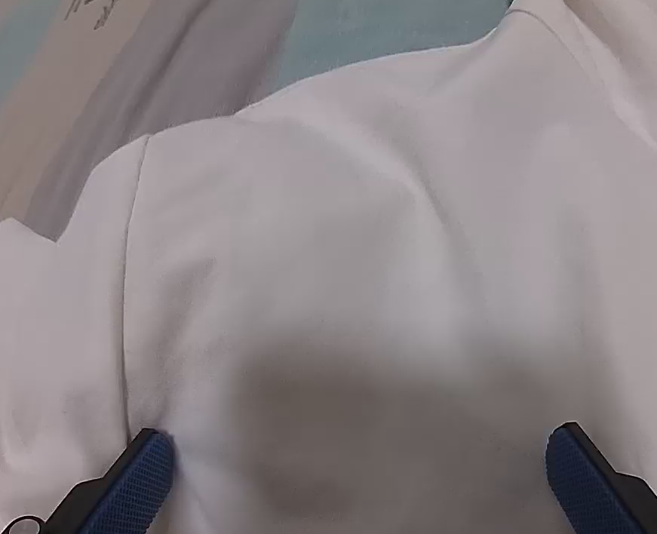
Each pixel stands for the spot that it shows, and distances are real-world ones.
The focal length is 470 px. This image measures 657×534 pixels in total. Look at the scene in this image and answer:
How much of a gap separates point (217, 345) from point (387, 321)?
0.138 ft

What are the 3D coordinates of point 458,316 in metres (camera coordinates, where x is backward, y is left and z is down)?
(-0.113, -0.033, 0.012)

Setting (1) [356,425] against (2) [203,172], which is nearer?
(1) [356,425]

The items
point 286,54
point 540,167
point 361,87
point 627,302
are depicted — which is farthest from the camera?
point 286,54

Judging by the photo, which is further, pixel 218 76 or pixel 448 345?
pixel 218 76

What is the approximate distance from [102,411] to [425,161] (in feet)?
0.374

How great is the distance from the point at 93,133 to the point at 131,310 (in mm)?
161

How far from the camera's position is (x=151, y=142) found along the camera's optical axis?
5.11 inches

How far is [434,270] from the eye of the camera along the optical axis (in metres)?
0.120

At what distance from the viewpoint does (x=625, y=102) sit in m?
0.129

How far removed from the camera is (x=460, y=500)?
9.2cm

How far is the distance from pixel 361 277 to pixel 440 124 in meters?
0.059

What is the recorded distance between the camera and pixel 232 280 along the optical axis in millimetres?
115

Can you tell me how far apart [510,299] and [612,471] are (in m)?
0.051

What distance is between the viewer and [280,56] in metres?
0.217

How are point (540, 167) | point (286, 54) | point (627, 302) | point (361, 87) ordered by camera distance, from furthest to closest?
point (286, 54), point (361, 87), point (540, 167), point (627, 302)

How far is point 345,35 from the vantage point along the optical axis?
0.216 m

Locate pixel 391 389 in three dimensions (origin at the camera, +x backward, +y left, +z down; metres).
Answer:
(-0.106, -0.015, 0.029)

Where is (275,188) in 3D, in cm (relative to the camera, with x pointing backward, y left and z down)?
(-12.5, 1.4, -2.2)

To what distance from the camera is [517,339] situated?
0.106m

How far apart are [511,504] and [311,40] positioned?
0.220m

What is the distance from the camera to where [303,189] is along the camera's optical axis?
0.127 m

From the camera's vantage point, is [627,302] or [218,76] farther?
[218,76]
